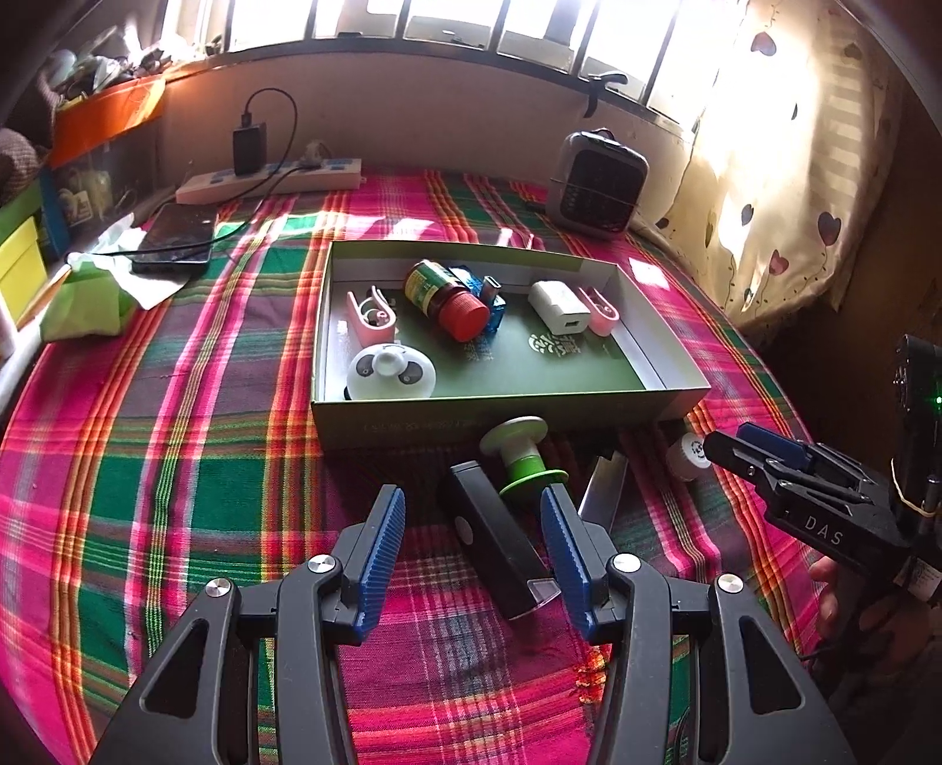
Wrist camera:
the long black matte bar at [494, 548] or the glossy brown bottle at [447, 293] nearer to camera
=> Of the long black matte bar at [494, 548] and the glossy brown bottle at [447, 293], nearest the camera position is the long black matte bar.
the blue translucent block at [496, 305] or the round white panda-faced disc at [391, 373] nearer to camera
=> Of the blue translucent block at [496, 305] and the round white panda-faced disc at [391, 373], nearest the camera position is the round white panda-faced disc.
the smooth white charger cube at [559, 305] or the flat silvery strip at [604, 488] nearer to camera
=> Of the smooth white charger cube at [559, 305] and the flat silvery strip at [604, 488], nearest the camera position is the flat silvery strip.
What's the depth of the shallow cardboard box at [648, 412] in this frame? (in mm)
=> The distance between the lens and the shallow cardboard box at [648, 412] is 207mm.
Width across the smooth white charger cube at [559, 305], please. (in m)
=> Edge to edge, the smooth white charger cube at [559, 305] spans 0.049m.
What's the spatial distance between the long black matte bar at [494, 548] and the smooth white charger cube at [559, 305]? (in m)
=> The Euclidean distance from the long black matte bar at [494, 548] to the smooth white charger cube at [559, 305] measures 0.177m.
